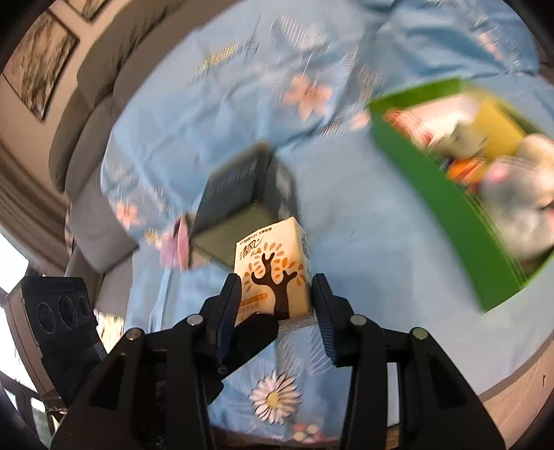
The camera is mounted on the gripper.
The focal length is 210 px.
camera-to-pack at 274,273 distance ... 12 centimetres
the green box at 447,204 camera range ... 14 centimetres
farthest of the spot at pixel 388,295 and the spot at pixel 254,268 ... the spot at pixel 388,295
